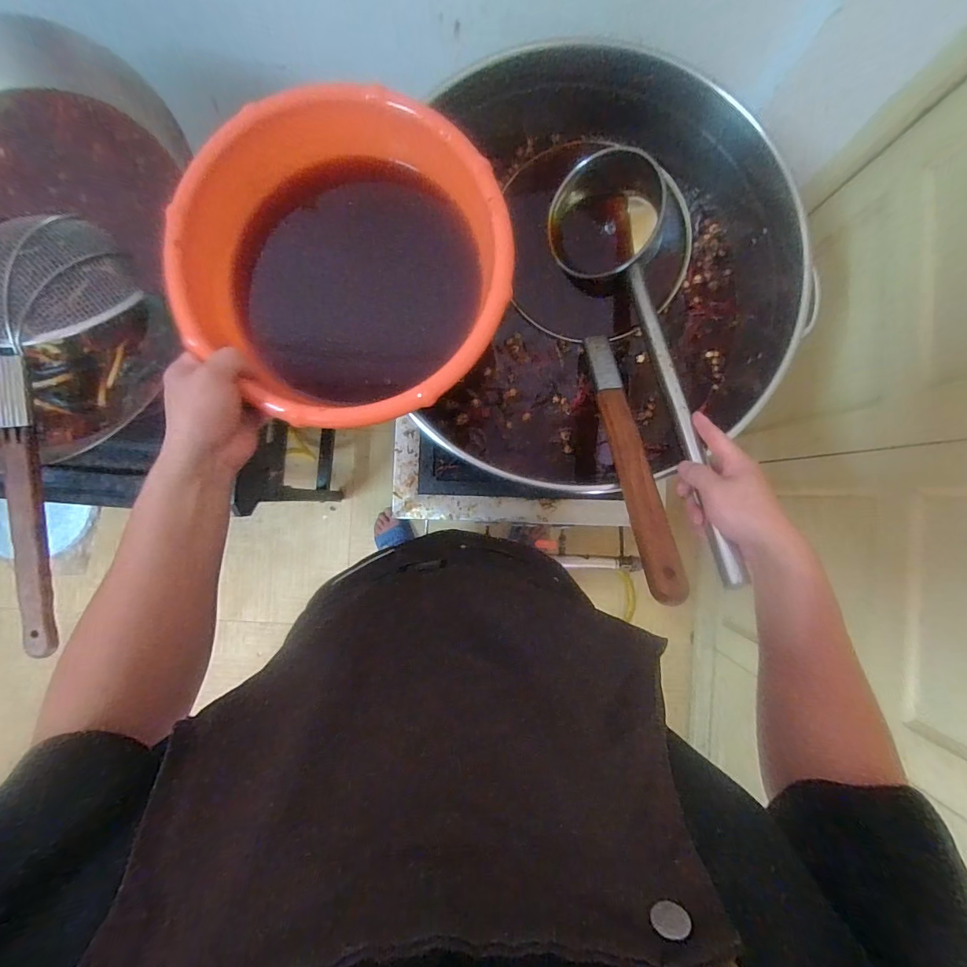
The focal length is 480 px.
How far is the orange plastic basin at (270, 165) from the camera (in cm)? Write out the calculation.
Edge pixels: (163, 255), (514, 255)
Actual size: about 35.2 cm
Size in pixels = 514 - 163 = 351 px
Depth = focal length * actual size / size in pixels = 480 * 35.2 / 351 = 48.1 cm
